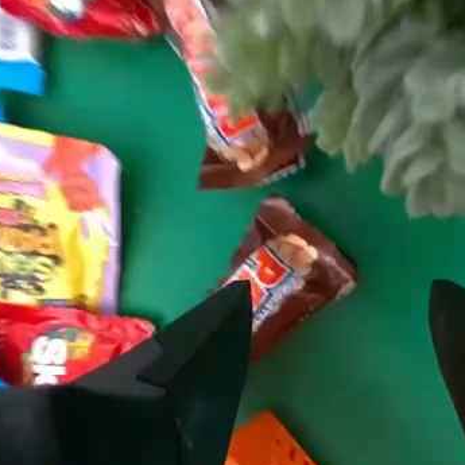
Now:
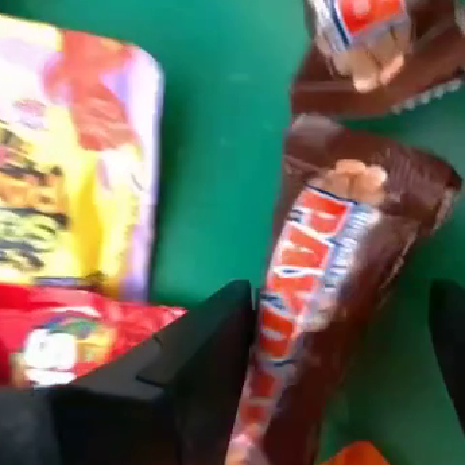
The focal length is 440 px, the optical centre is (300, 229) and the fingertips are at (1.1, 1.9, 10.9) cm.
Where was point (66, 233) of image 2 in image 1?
[60, 268]
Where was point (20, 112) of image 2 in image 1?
[28, 188]
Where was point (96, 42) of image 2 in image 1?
[76, 142]
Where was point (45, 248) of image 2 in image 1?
[45, 279]
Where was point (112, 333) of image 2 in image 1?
[92, 338]
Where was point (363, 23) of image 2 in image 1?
[235, 132]
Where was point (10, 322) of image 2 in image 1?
[22, 332]
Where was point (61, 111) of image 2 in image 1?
[55, 186]
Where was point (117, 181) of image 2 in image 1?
[94, 231]
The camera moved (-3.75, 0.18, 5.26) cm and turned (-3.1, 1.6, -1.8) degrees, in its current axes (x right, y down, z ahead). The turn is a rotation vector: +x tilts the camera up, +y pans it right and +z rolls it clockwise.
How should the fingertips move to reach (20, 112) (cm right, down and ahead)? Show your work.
Same point in image 1: (28, 188)
Lens distortion: small
Corrected for the turn = (28, 188) rotated by (3.1, -1.6, 1.8) degrees = (11, 154)
Disparity in y = 154 − 112 = 42 px
Pixels from centre = 154 − 229 = -75 px
Depth = (focal length × move down − pixels from centre × move ahead) ÷ disparity = (440 × 0.18 − (-75) × 5.26) ÷ 42 = (79.2 − (-394.5)) ÷ 42 = 473.7 ÷ 42 = 11.3 cm
Right of the camera = (x − centre x) × depth ÷ focal length = (20 − 300) × 11.3 ÷ 440 = -7.2 cm
Down from the camera = (y − centre y) × depth ÷ focal length = (112 − 229) × 11.3 ÷ 440 = -3.0 cm
From the fingertips = (right, down, depth) − fingertips = (-7.2, -3.0, 11.3) − (1.1, 1.9, 10.9) = (-8.3, -4.9, 0.4) cm
Would closing now pinch that exact spot? no
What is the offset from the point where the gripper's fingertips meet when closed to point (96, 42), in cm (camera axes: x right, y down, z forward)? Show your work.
Same point in image 1: (76, 142)
Lens distortion: small
Corrected for the turn = (76, 142) rotated by (3.1, -1.6, 1.8) degrees = (61, 108)
Disparity in y = 108 − 42 = 66 px
Pixels from centre = 108 − 229 = -121 px
Depth = (focal length × move down − pixels from centre × move ahead) ÷ disparity = (440 × 0.18 − (-121) × 5.26) ÷ 66 = (79.2 − (-636.46)) ÷ 66 = 715.66 ÷ 66 = 10.8 cm
Right of the camera = (x − centre x) × depth ÷ focal length = (96 − 300) × 10.8 ÷ 440 = -5.0 cm
Down from the camera = (y − centre y) × depth ÷ focal length = (42 − 229) × 10.8 ÷ 440 = -4.6 cm
From the fingertips = (right, down, depth) − fingertips = (-5.0, -4.6, 10.8) − (1.1, 1.9, 10.9) = (-6.1, -6.5, -0.1) cm
Would closing now pinch that exact spot? no
